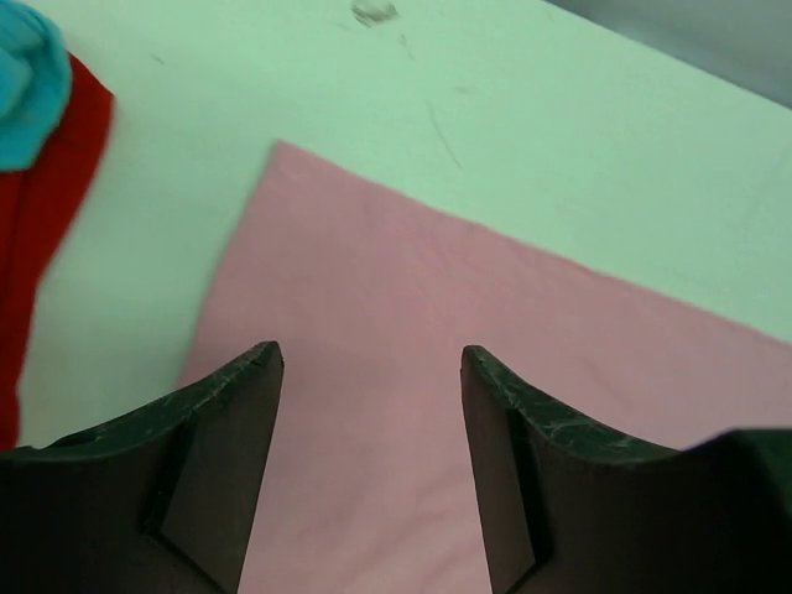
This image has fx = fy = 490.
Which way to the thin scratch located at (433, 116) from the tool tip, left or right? Right
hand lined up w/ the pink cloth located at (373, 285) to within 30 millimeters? Nope
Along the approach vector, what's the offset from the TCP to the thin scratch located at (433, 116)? 172 millimeters
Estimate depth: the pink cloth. 251 millimeters
